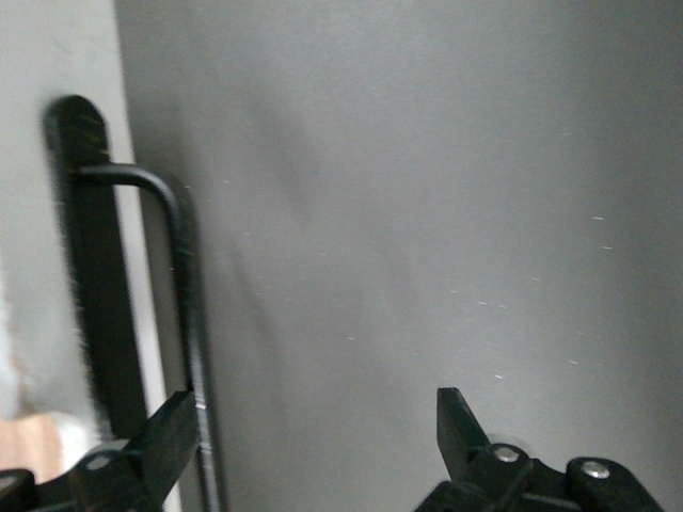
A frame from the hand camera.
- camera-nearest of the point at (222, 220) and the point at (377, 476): The point at (222, 220).
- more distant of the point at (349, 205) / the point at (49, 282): The point at (349, 205).
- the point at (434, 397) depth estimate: 31.6 cm.
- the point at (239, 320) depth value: 30.2 cm.
